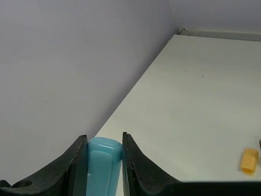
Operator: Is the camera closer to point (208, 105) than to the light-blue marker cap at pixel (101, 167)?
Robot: no
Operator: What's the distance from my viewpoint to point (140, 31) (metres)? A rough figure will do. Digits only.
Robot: 0.69
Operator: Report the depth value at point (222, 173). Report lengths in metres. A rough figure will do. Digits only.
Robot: 0.43
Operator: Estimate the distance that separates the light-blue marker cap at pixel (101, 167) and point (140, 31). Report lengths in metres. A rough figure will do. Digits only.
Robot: 0.61
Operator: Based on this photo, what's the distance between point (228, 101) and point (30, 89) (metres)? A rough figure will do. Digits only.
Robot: 0.45
